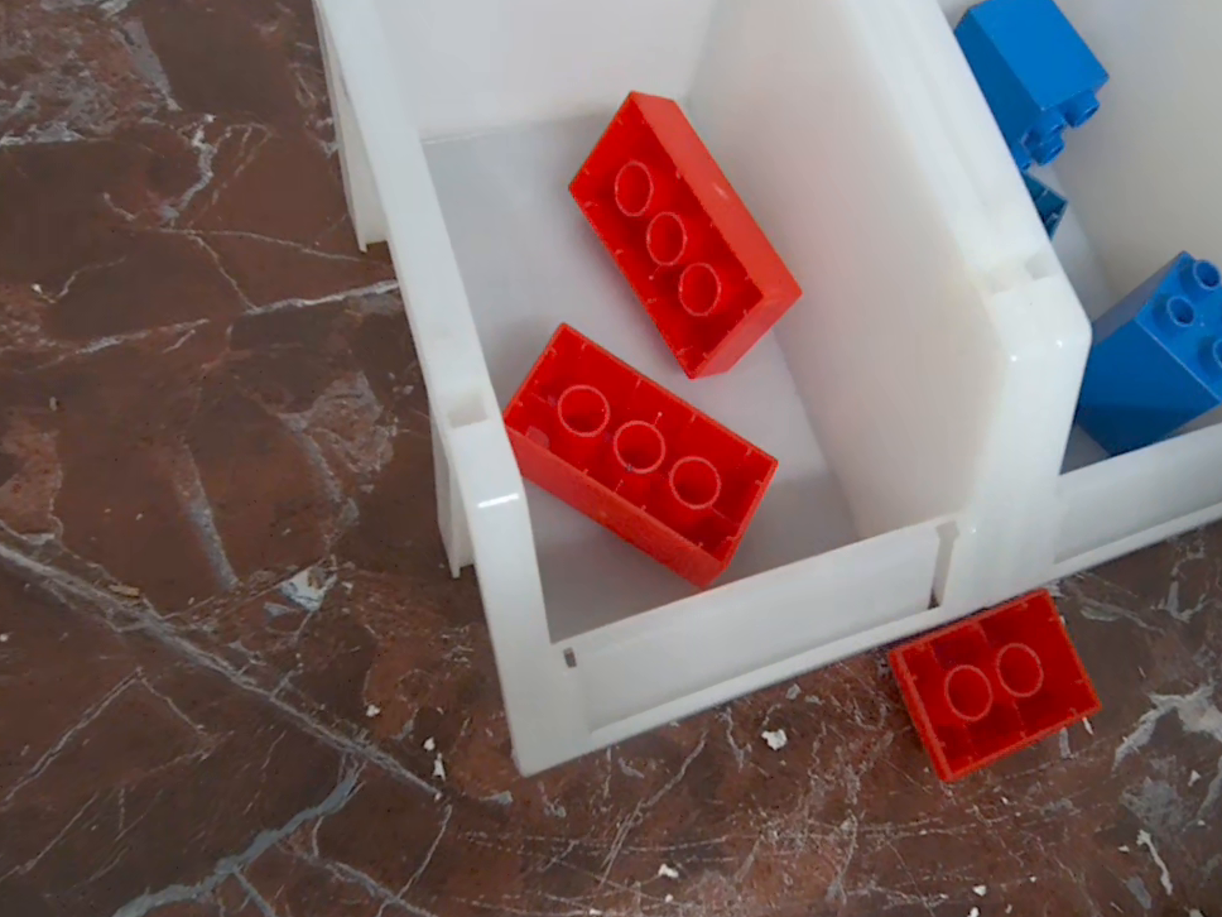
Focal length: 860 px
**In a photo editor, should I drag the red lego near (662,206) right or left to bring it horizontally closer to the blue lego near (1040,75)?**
Right.

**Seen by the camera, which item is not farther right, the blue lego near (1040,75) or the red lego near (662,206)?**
The red lego.

